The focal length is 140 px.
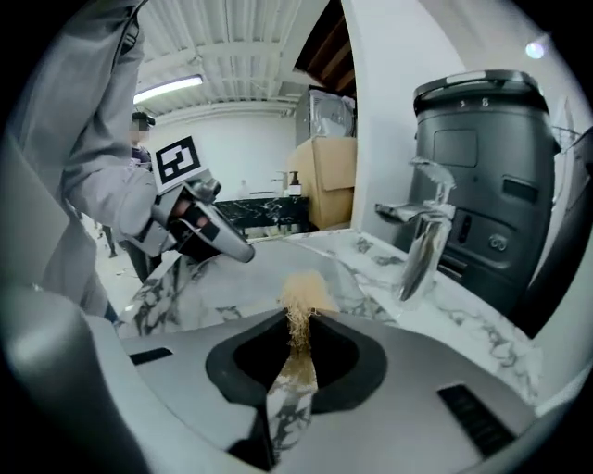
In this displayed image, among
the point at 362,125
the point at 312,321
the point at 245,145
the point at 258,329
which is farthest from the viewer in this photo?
the point at 245,145

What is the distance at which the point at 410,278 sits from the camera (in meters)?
0.161

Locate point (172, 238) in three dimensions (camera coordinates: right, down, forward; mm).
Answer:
(-169, -2, 149)

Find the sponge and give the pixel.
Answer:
(301, 295)

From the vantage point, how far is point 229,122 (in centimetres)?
257.2

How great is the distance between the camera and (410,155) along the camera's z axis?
62.9 cm

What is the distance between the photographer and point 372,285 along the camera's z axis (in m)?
0.222

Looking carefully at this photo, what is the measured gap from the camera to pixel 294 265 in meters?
0.334

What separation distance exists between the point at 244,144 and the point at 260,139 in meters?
0.433

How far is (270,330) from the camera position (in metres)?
0.073

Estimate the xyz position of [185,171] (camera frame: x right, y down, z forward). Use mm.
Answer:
(-127, -76, 122)

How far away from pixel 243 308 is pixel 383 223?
0.795 m

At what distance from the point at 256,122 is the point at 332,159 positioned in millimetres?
3531

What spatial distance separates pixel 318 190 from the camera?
2.295 ft

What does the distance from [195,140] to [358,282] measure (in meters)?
0.320

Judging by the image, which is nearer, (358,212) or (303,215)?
(358,212)

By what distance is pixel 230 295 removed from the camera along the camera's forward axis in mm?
310

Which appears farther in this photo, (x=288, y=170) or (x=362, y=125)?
(x=288, y=170)
